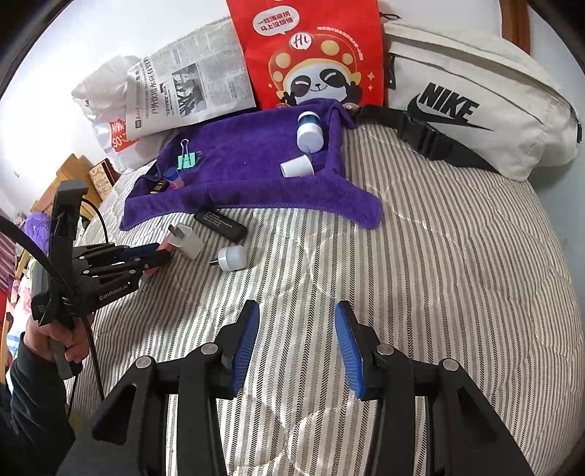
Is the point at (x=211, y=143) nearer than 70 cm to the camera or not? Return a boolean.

True

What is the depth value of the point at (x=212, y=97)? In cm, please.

33.0 cm.

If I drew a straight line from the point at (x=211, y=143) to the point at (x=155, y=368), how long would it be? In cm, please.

41.5 cm.

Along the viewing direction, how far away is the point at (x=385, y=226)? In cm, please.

20.8 cm.

